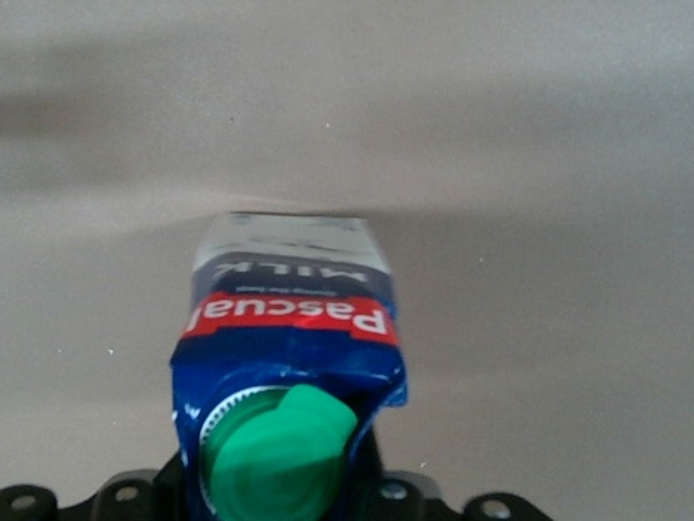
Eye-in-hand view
[request] Work out how far the spot at (163, 387) is from the camera's viewpoint. Measure in cm.
[reply] approximately 31.5 cm
[request] camera to the smooth green plastic cap at (273, 465) distance pls
Measure in cm.
[reply] approximately 11.3 cm
[request] If I'm looking through this camera, how far away is the spot at (294, 260)? Measure in cm.
[reply] approximately 18.7 cm
[request] quick q: the spot at (255, 378) under 5 cm from the cam? Yes or no?
[reply] no
[request] Estimate, in the real 3D scene, the distance from the spot at (294, 190) to the smooth green plastic cap at (273, 465). Measure in cm.
[reply] approximately 19.5 cm
[request] Say the depth of the spot at (642, 390). Measure in cm.
[reply] approximately 32.8 cm
[request] If I'm looking through this camera, how far away is the spot at (121, 257)? Measure in cm.
[reply] approximately 29.7 cm
